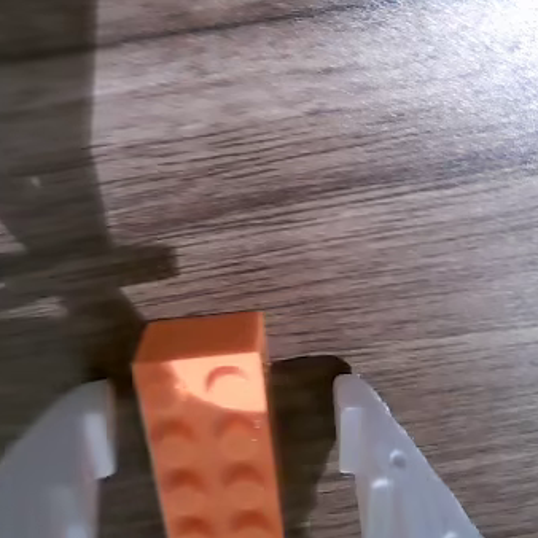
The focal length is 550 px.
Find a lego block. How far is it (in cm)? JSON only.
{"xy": [199, 366], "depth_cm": 7.8}
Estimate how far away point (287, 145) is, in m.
0.083
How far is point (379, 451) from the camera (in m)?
0.077
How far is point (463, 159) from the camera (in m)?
0.083
